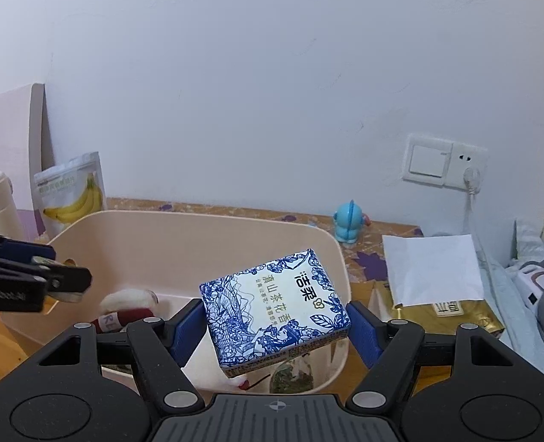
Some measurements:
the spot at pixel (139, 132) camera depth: 0.584 m
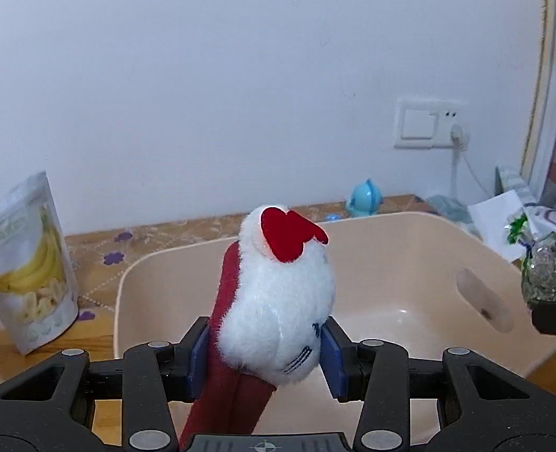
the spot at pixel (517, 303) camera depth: 0.274 m
